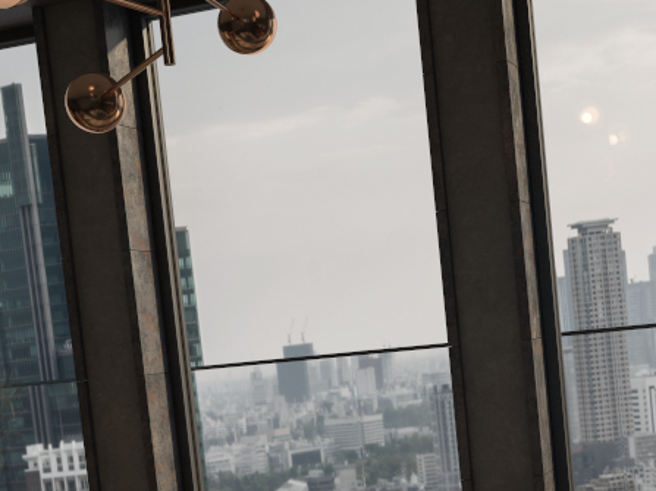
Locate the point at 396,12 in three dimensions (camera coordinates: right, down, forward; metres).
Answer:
(0.32, -1.06, 6.21)

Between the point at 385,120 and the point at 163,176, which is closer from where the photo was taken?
the point at 385,120

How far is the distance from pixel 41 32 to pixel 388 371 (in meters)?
2.32

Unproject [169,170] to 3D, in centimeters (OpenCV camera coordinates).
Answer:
(-78, -36, 662)

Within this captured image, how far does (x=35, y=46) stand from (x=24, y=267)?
44.0 inches

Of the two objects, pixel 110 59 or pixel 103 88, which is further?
pixel 110 59

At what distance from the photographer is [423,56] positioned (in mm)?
5846

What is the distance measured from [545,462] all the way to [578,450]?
27cm

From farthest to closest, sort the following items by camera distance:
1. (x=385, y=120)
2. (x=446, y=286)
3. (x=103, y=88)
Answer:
(x=385, y=120) → (x=446, y=286) → (x=103, y=88)

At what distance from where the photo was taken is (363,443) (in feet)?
20.3

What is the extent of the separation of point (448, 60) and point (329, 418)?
5.80 feet

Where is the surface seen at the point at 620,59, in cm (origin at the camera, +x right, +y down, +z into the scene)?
(129, -81, 583)

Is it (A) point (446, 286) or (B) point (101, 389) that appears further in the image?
(B) point (101, 389)

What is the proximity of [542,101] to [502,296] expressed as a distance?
918mm

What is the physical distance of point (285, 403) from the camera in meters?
6.35

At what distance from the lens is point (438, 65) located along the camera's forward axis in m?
5.85

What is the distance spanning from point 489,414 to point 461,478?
0.32m

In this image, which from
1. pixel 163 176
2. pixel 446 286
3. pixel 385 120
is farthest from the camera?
pixel 163 176

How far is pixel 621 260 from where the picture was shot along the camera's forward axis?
579cm

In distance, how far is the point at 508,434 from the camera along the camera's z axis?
5.67 meters

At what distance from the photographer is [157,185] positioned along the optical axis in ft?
21.6

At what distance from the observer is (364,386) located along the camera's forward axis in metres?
6.20

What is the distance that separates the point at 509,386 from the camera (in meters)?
5.68
